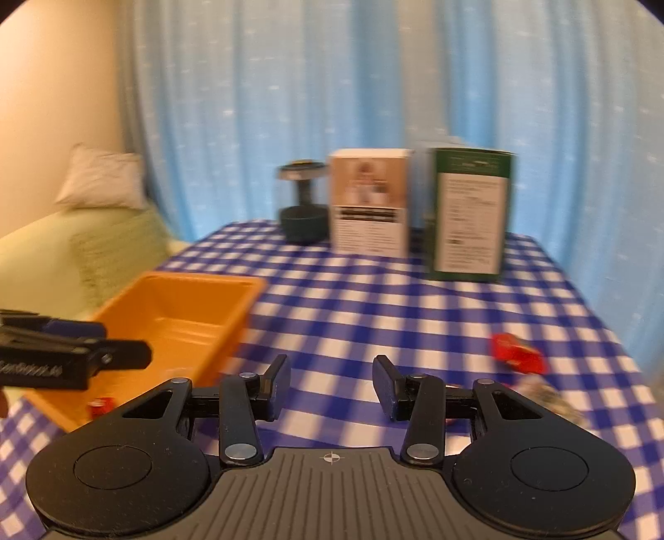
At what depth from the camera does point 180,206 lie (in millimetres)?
1327

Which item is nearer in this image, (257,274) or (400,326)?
(400,326)

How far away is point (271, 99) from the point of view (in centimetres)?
83.4

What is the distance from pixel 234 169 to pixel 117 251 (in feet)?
1.921

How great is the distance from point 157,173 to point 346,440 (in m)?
1.480

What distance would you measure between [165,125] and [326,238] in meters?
1.100

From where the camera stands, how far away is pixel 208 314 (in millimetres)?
401

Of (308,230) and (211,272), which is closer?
(211,272)

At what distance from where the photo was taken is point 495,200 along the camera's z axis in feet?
1.270

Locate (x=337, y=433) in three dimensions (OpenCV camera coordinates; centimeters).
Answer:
(0.6, 12.8, 25.4)

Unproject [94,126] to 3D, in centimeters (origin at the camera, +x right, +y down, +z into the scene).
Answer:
(-125.5, -85.9, 112.3)

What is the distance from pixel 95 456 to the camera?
44 mm

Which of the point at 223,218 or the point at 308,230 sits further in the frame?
the point at 223,218

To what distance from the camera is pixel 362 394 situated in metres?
0.292

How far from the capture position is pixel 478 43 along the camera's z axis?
1.658 feet

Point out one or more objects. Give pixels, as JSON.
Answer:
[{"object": "pale green sofa", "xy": [37, 254]}]

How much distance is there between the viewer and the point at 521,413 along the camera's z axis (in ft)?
0.228

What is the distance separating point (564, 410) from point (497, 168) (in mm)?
318
